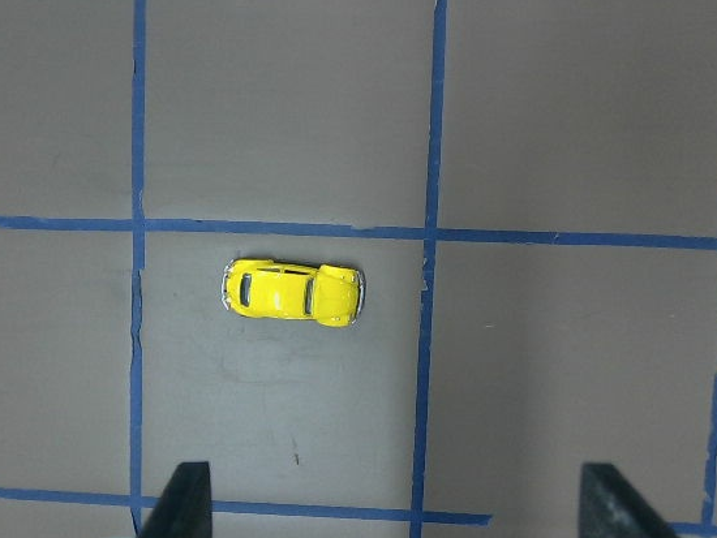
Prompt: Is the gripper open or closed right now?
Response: It looks open.

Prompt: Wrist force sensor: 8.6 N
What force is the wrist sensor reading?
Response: The wrist sensor reads 8.6 N.

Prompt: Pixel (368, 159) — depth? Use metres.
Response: Pixel (368, 159) lies at roughly 0.489 m from the camera.

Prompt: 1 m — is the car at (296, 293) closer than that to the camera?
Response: Yes.

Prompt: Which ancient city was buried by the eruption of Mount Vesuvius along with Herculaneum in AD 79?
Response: Pompeii was buried by that eruption.

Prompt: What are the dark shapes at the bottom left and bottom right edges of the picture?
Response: They look like the tips of the gripper's fingers.

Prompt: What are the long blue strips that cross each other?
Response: They look like strips of blue tape laid out in a grid on the grey surface.

